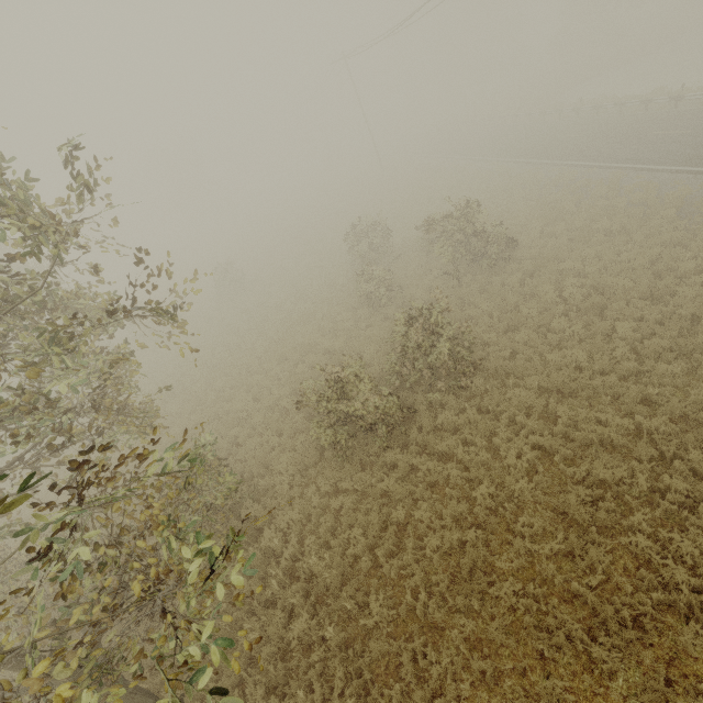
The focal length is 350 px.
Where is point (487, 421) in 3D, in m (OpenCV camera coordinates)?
(3.93, 2.02, 10.20)

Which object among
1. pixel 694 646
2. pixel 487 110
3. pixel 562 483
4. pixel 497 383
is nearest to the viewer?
pixel 694 646

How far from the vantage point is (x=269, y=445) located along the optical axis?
13195 millimetres

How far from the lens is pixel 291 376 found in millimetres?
15102

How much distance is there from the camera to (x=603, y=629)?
6211 mm

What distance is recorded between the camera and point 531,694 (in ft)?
19.6

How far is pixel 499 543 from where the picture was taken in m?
7.85

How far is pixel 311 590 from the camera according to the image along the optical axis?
28.1 feet

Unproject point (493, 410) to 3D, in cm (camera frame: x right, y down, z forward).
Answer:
(425, 176, 1050)

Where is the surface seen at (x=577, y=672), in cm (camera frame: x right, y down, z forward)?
(382, 544, 595)

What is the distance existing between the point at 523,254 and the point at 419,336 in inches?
334

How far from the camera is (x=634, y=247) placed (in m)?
13.6

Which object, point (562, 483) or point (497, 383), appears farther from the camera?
point (497, 383)

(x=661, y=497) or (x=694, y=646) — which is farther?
(x=661, y=497)

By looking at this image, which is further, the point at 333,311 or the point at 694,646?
the point at 333,311

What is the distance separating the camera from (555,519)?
25.6 ft

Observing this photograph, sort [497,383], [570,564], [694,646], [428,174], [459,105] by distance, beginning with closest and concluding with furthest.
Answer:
[694,646] < [570,564] < [497,383] < [428,174] < [459,105]

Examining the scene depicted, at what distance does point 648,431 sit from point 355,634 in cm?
822

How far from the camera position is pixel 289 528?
10.3 metres
